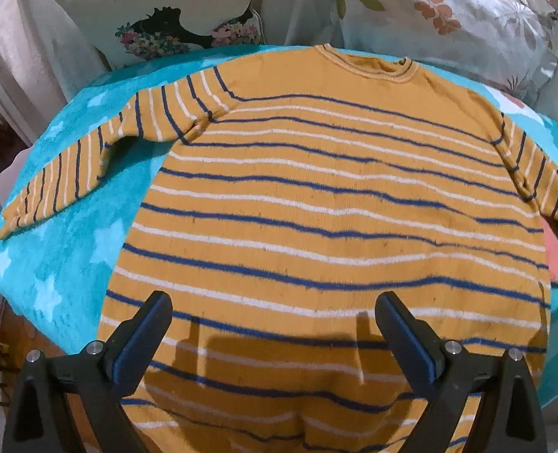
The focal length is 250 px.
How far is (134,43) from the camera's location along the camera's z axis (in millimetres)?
316

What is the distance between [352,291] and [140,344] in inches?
5.18

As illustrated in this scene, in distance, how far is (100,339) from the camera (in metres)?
0.152

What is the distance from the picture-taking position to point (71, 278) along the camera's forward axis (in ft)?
0.616

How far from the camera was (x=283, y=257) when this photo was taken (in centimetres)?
17.7

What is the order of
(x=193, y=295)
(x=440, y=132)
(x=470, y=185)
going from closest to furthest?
(x=193, y=295), (x=470, y=185), (x=440, y=132)

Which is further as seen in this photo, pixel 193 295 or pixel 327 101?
pixel 327 101

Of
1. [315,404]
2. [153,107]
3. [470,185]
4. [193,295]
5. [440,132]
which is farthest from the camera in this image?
[153,107]

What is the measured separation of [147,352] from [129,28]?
1.582 ft

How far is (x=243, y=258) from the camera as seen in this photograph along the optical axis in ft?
0.584

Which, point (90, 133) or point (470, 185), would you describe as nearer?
point (470, 185)

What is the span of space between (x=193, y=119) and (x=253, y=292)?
7.73 inches

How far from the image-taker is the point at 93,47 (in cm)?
36.9

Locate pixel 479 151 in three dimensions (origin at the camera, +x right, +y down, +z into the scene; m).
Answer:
(0.239, -0.087, 0.221)

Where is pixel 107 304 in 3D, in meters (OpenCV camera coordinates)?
(-0.140, 0.066, 0.166)

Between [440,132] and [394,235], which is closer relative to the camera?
[394,235]

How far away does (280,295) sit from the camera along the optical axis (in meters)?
0.165

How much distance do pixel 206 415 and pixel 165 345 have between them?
5.8 centimetres

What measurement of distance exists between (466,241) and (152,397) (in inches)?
10.73

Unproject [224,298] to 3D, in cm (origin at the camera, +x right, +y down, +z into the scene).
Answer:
(-3.7, 4.9, 16.6)

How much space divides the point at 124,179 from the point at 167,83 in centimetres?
20.4

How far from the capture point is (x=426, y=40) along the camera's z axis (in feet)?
0.927

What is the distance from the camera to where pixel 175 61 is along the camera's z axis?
36.1 centimetres
